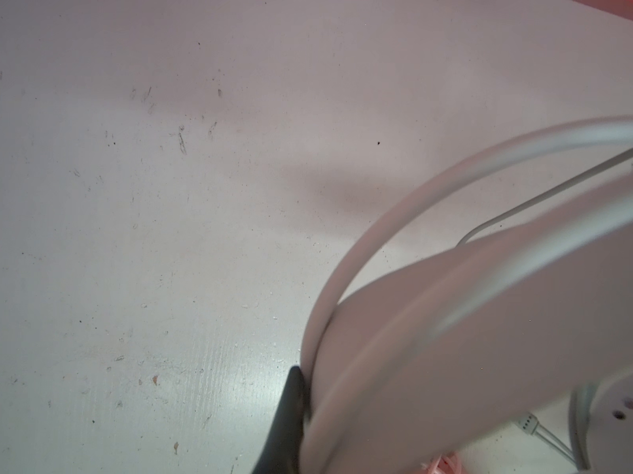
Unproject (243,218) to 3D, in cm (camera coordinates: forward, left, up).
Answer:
(24.0, 6.7, 1.6)

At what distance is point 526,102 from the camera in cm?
29.1

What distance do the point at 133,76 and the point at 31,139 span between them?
9.3 cm

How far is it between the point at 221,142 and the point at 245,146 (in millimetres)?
21

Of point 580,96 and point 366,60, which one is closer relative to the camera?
point 366,60

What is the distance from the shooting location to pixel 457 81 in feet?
0.897

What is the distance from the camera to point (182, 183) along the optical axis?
228mm

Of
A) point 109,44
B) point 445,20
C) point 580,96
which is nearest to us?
point 109,44

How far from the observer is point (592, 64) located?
1.000 ft

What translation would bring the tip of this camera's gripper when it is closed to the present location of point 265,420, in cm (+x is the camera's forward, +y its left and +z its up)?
(16.2, 4.5, -11.6)

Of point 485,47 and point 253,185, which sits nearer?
point 253,185

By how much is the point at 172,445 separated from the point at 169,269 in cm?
15.2

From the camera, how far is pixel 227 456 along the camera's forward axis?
9.93 inches

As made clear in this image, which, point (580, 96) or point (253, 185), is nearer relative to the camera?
point (253, 185)

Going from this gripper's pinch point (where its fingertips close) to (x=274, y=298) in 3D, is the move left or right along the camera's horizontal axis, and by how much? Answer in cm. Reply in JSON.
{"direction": "left", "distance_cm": 3.6}

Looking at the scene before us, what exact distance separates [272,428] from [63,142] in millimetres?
268

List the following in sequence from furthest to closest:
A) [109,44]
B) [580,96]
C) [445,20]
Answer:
1. [580,96]
2. [445,20]
3. [109,44]

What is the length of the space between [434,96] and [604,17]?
0.750 ft

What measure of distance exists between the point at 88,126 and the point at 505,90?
15.68 inches

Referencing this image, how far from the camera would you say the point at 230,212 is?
23.8 cm

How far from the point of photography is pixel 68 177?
21.1cm

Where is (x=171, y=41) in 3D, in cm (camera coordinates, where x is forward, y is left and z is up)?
(21.9, 12.4, 15.6)

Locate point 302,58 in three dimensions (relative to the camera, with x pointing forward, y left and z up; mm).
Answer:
(242, 14, 154)

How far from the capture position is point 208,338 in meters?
0.241

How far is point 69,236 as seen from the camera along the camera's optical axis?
0.700 feet

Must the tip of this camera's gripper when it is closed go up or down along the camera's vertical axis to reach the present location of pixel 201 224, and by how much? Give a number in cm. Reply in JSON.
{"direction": "up", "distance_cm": 6.0}

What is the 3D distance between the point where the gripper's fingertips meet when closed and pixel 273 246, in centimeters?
16.2
